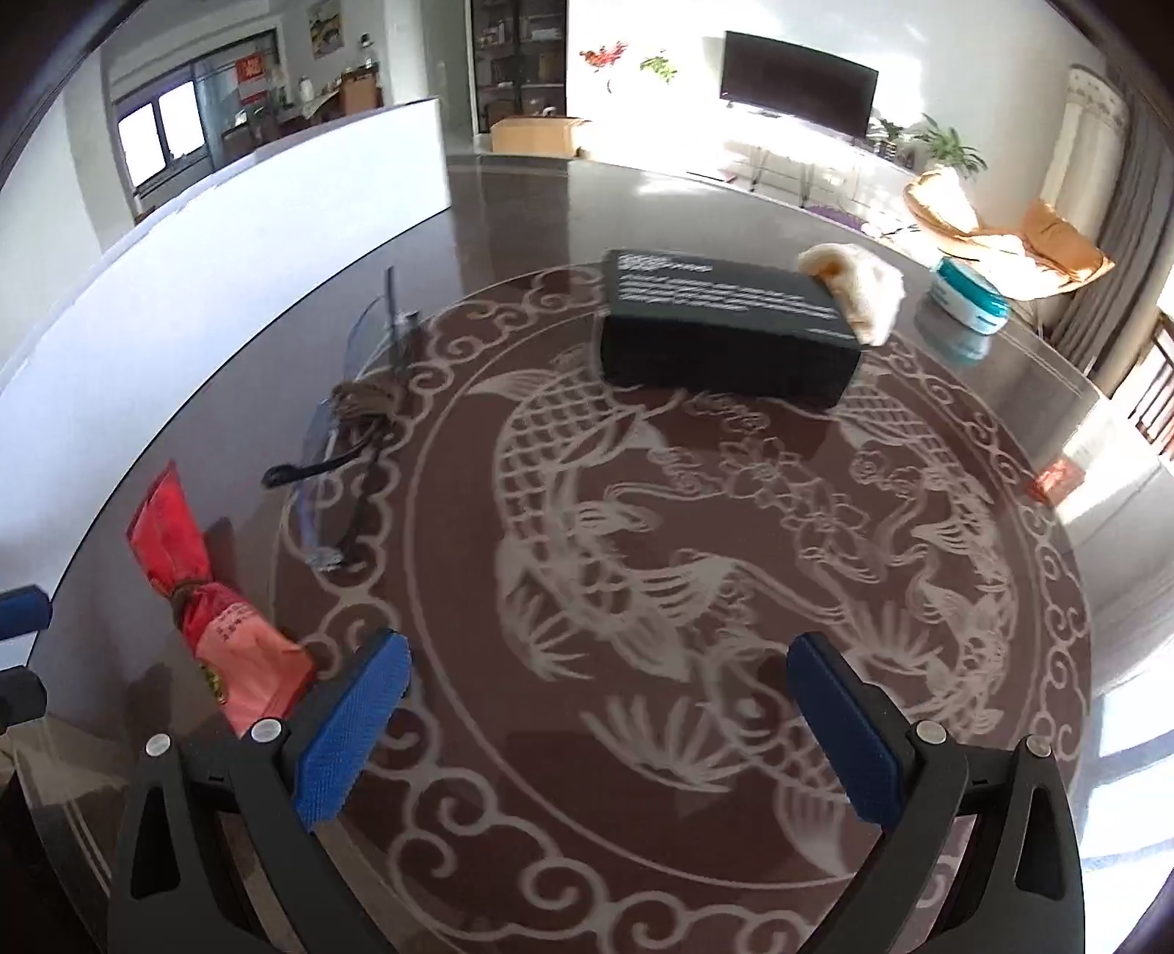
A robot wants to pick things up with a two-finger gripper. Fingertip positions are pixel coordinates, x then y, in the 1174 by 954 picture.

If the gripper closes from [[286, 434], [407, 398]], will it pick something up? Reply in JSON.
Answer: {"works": false, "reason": "slips"}

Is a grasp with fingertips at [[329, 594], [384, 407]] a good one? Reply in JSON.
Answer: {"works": false, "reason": "slips"}

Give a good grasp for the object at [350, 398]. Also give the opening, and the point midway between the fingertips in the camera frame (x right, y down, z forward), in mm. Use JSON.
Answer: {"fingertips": [[293, 506], [363, 491]], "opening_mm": 28, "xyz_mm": [-87, -2, 129]}

